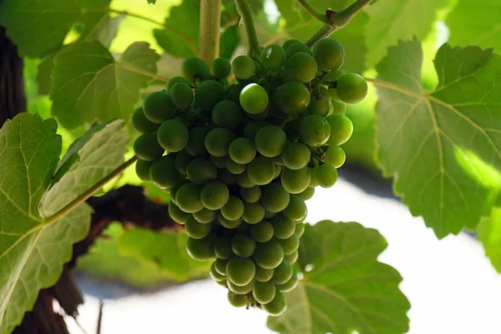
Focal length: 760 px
I want the one farther from the camera, the green grape at (293, 97) or the vine stem at (89, 192). vine stem
I want the one farther from the camera, the green leaf at (442, 133) or the grape bunch at (250, 157). green leaf
I want the one farther from the camera, point (500, 103) or point (248, 76). point (500, 103)
